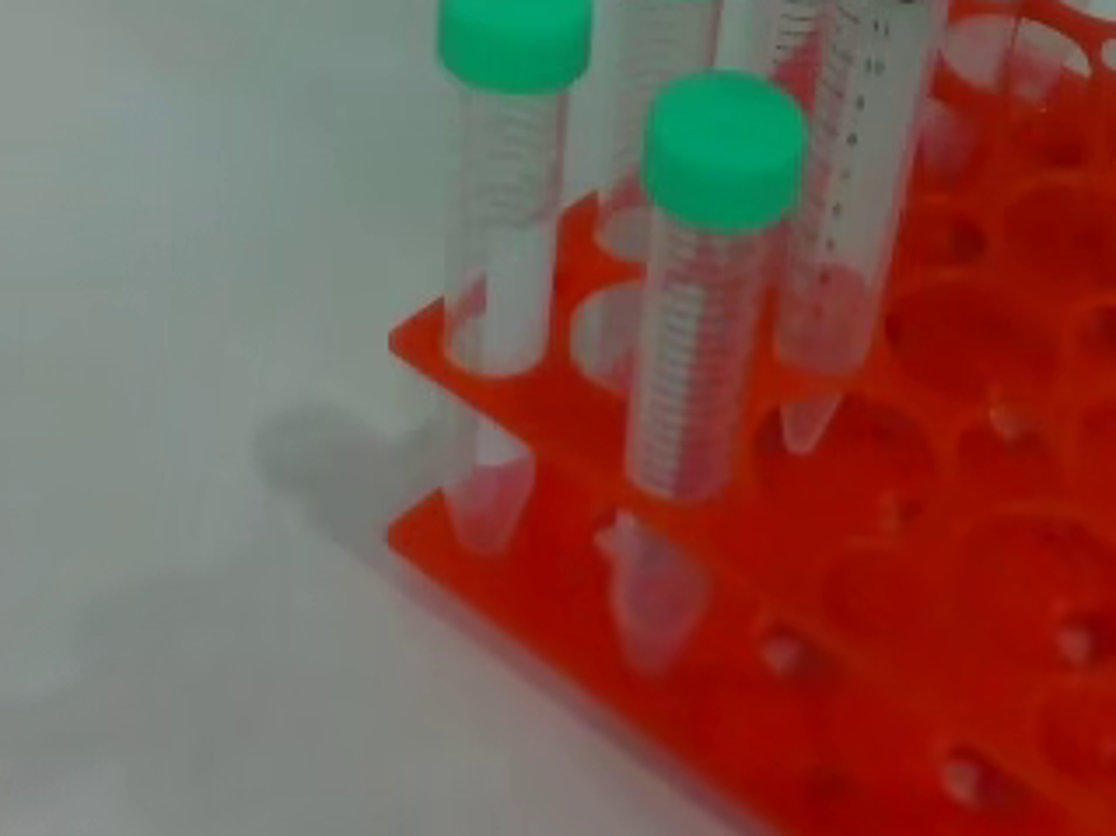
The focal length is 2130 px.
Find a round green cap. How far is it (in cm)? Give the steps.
Location: (512, 1)
Edge pixels: (442, 20), (592, 20)
Apparent size = 592 − 442 = 150 px
Physical size ≈ 1.9 cm
Depth = focal length × physical size ÷ apparent size = 2130 × 1.9 ÷ 150 = 27.0 cm
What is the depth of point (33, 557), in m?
0.346
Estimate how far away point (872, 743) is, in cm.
32.7
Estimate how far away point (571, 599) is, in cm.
33.7
